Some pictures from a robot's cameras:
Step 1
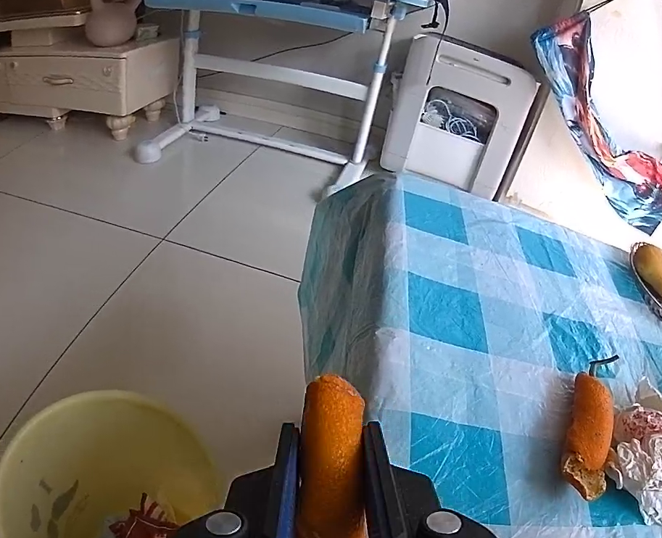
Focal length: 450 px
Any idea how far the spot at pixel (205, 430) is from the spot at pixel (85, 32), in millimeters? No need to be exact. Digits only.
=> 1359
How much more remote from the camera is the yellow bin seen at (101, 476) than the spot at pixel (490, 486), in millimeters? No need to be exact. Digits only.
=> 227
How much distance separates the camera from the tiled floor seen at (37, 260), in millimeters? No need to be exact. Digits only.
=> 825
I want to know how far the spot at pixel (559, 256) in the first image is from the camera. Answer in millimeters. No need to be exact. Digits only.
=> 375
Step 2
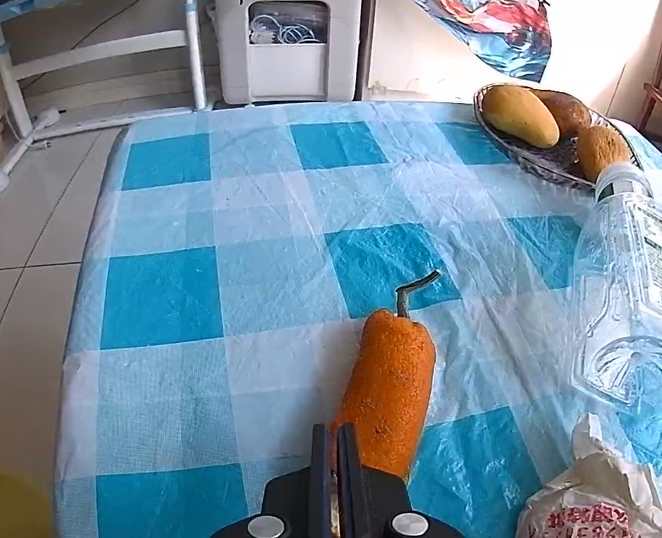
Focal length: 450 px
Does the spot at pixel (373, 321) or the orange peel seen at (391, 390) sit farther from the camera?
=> spot at pixel (373, 321)
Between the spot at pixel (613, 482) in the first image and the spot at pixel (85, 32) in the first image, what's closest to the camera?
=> spot at pixel (613, 482) in the first image
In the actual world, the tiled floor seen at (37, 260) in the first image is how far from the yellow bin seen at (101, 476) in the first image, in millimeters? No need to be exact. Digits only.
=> 613
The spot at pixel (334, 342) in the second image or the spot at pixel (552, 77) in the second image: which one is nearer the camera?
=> spot at pixel (334, 342) in the second image
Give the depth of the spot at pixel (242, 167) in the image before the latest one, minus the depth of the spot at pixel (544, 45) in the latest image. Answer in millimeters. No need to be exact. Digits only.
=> 264
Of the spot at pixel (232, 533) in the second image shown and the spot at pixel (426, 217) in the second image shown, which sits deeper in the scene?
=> spot at pixel (426, 217) in the second image shown
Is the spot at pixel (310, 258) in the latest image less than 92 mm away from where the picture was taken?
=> No
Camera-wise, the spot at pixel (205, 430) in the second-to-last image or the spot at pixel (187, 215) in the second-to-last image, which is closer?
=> spot at pixel (205, 430) in the second-to-last image
